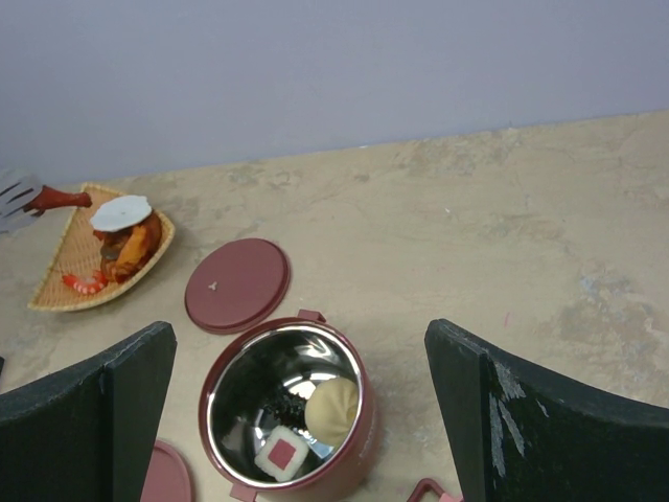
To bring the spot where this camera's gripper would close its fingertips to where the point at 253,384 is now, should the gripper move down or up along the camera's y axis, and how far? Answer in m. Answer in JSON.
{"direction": "down", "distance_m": 0.083}

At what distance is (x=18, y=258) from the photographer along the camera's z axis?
31.57 inches

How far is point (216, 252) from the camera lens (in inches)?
24.19

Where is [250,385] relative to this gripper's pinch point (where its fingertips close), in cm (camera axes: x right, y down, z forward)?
(-6.5, 8.4, 26.0)

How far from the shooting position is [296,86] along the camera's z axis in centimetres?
61.7

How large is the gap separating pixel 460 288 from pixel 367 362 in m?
0.130

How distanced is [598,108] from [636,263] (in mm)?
229

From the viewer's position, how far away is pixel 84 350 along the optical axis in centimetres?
59.0

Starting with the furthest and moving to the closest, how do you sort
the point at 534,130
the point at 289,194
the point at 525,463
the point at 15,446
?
the point at 289,194 → the point at 534,130 → the point at 525,463 → the point at 15,446

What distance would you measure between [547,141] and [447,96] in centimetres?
14.3

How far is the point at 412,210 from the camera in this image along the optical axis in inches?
23.66

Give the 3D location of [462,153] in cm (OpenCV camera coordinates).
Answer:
(17.6, -13.5, 64.2)

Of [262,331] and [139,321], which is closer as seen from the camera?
[262,331]

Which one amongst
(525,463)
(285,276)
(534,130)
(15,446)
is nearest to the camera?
(15,446)

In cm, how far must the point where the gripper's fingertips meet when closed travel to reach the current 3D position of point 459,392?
5.1

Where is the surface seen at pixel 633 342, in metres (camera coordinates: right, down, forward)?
(0.262, 0.080, 0.411)

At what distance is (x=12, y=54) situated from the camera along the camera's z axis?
641mm

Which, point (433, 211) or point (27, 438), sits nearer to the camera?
point (27, 438)

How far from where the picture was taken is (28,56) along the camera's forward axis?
0.639m

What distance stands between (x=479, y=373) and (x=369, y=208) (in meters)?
0.529

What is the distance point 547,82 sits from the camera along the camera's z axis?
1.862 ft

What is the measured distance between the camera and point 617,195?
20.46 inches

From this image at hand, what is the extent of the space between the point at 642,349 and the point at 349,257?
12.31 inches

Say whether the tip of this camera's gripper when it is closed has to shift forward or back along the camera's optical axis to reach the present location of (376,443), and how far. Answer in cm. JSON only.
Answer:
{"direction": "forward", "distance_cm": 23.8}

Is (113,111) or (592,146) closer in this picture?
(592,146)

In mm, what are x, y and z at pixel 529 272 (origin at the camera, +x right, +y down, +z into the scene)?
(204, 23, 489)

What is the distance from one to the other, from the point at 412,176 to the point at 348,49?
189mm
